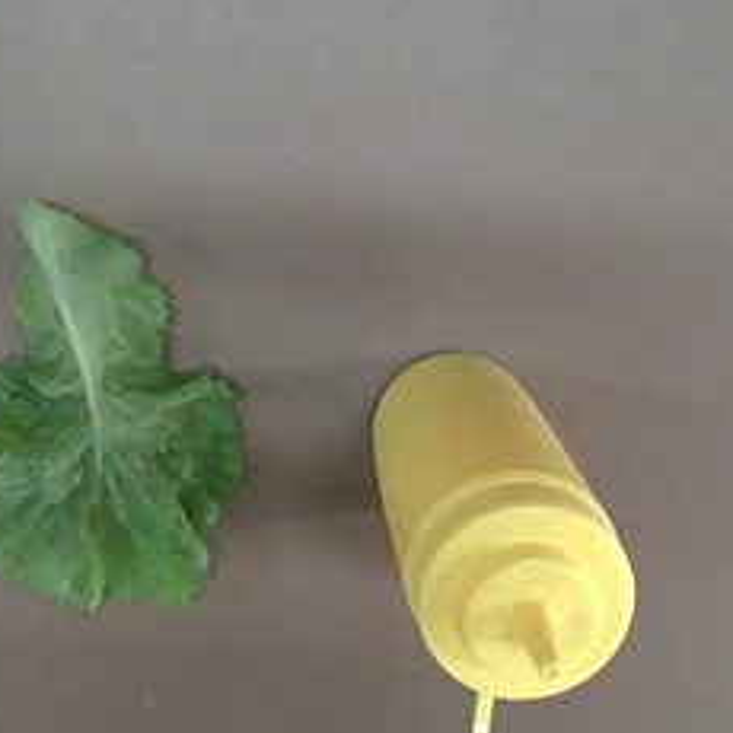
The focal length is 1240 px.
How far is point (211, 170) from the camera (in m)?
0.471
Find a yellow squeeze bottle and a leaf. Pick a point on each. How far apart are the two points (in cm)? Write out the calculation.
Yellow squeeze bottle: at (517, 572), depth ~ 33.7 cm
Leaf: at (100, 457), depth ~ 48.7 cm
Difference in the image plane ~ 13.7 cm
Depth difference = 48.7 - 33.7 = 15.0 cm
Distance = sqrt(difference in the image plane**2 + depth difference**2) = sqrt(13.7**2 + 15.0**2) = 20.3 cm
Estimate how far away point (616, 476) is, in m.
0.507
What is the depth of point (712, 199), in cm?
47.2
